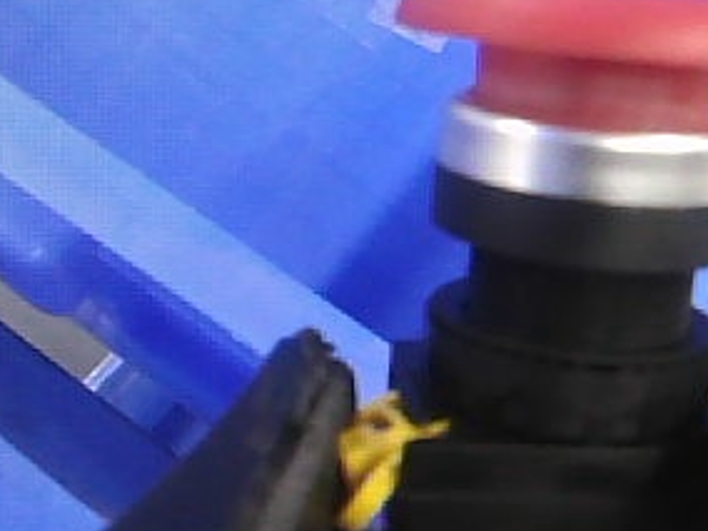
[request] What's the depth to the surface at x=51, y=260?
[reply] It's about 25.1 centimetres away.
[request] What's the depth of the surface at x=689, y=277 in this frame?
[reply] About 10.9 centimetres from the camera.
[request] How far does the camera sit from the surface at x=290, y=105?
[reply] 42.8 centimetres.
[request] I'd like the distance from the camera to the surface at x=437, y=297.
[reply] The camera is 11.5 centimetres from the surface at x=437, y=297.
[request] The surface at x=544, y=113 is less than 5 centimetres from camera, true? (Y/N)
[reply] N.
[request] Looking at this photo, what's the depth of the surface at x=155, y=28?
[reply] Approximately 43.4 centimetres.
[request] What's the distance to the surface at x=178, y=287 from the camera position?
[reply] Estimated at 22.7 centimetres.
